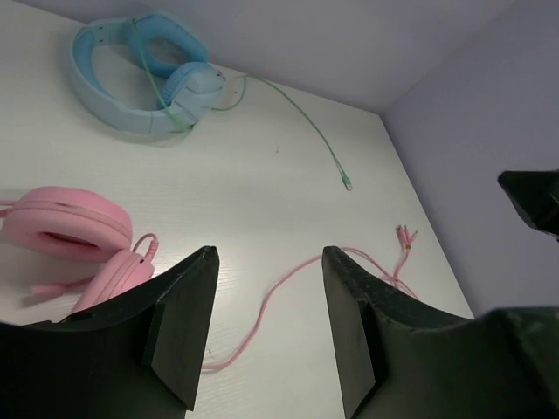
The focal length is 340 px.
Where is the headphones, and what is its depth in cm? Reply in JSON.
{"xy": [190, 92], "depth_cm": 46.5}
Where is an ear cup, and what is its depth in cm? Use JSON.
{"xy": [68, 223], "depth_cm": 28.6}
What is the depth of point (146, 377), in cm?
7.4
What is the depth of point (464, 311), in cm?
78.7
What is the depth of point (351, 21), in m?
0.667
